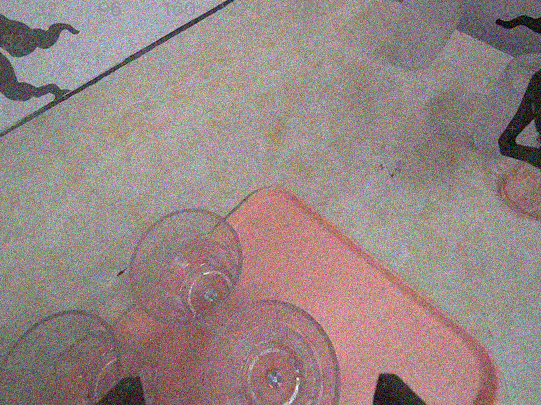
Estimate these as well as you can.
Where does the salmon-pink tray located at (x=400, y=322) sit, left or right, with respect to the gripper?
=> Right
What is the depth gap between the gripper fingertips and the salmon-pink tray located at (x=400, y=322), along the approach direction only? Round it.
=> 0.14 m
